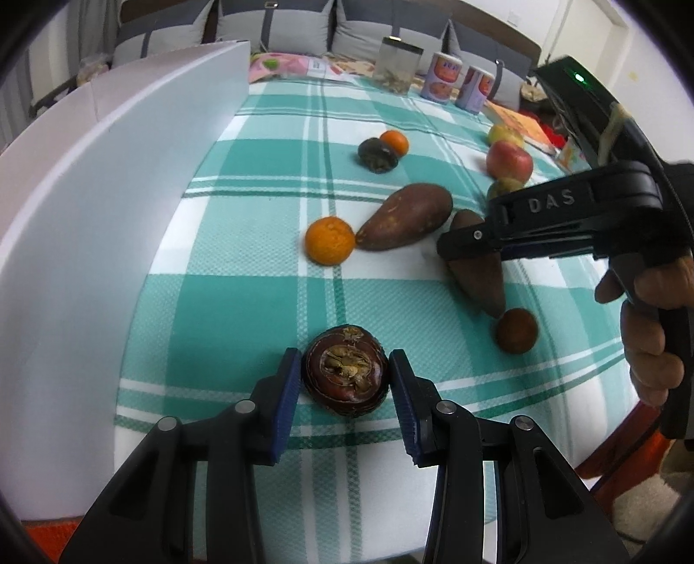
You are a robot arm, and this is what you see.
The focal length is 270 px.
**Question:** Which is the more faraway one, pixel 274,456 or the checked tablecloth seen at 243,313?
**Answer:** The checked tablecloth seen at 243,313

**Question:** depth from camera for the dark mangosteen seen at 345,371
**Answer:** ~4.1in

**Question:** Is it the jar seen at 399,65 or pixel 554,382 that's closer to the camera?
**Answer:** Pixel 554,382

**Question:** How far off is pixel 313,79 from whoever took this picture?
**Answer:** ~15.5in

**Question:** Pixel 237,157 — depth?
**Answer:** ~8.9in

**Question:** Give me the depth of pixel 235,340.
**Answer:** ~5.4in

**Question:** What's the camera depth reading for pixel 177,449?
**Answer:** ~2.1in

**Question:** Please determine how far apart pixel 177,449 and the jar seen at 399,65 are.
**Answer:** ~23.9in

